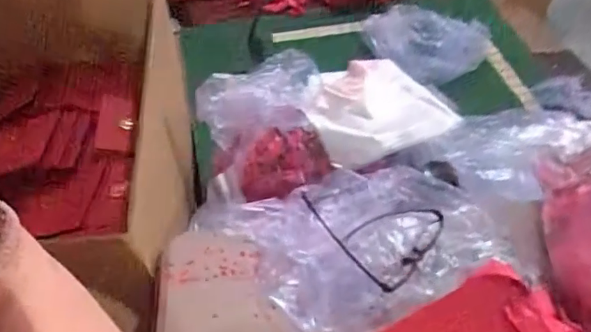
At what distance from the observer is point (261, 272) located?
0.603m

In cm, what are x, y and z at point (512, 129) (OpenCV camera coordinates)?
(39.3, -6.6, 93.9)

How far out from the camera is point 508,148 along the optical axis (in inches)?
34.27

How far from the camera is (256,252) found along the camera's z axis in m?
0.619

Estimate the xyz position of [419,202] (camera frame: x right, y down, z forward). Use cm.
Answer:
(15.2, 4.5, 63.9)

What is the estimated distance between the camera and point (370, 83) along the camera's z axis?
105.3 cm

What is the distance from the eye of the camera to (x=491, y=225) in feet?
2.067

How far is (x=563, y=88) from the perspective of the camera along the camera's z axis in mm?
1195

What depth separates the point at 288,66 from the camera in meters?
0.923

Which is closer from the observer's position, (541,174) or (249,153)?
(541,174)

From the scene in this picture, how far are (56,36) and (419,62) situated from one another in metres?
0.794

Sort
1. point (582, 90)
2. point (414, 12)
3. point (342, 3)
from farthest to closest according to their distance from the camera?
point (342, 3) → point (414, 12) → point (582, 90)

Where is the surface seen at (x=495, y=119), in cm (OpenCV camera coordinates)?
(37.6, -8.7, 97.7)

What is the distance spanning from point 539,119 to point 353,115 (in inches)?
13.39

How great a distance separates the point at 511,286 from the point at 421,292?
11.1cm

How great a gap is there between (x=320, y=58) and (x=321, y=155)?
0.529m

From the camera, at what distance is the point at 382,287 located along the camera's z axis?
573 millimetres

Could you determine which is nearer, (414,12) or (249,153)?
(249,153)

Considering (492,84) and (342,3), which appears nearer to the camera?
(492,84)

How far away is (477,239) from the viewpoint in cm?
62.2

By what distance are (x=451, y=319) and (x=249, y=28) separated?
3.774ft

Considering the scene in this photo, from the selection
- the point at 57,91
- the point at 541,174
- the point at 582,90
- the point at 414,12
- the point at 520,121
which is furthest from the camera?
the point at 414,12

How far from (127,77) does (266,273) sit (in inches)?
15.76
